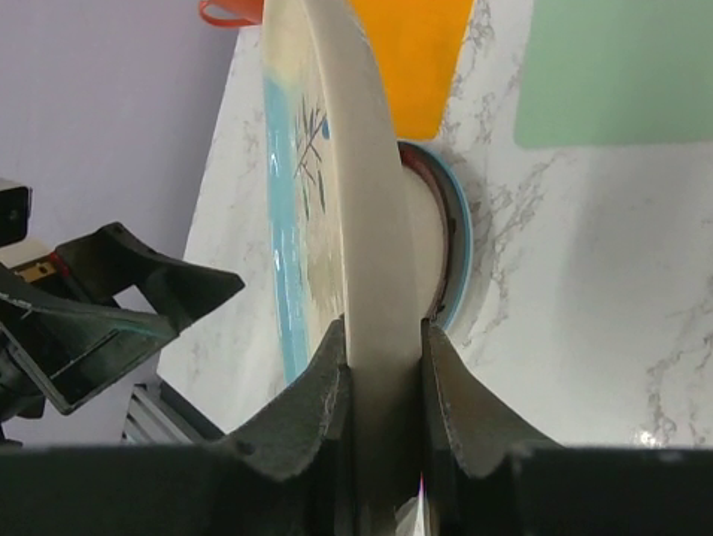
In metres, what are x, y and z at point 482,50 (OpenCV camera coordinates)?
(0.104, -0.180, 0.470)

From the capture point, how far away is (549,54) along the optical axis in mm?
420

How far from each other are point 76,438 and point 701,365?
80.6 cm

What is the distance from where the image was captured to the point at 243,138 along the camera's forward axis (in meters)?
0.747

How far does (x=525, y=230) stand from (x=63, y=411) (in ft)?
1.054

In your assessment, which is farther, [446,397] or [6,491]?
[446,397]

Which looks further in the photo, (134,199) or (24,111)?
(134,199)

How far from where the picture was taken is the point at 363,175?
0.114 metres

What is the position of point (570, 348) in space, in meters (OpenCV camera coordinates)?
(0.142, 0.053, 0.377)

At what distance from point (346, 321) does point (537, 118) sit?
1.176 feet

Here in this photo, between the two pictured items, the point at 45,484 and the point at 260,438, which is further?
the point at 260,438

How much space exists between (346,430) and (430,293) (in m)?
0.362

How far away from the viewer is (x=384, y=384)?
0.361 ft

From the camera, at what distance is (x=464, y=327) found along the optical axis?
44.5 cm

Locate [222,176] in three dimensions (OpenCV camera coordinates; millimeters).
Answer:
(-173, -119, 773)

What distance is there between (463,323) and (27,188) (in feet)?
1.070

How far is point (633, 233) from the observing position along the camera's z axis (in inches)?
13.96

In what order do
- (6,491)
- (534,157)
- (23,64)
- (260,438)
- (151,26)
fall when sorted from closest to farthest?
(6,491), (260,438), (534,157), (23,64), (151,26)

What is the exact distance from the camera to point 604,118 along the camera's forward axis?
38.0 centimetres

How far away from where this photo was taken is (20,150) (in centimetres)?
72.2

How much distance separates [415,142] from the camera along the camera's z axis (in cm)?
47.8

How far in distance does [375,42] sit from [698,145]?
1.105ft

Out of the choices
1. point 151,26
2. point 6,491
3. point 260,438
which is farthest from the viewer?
point 151,26
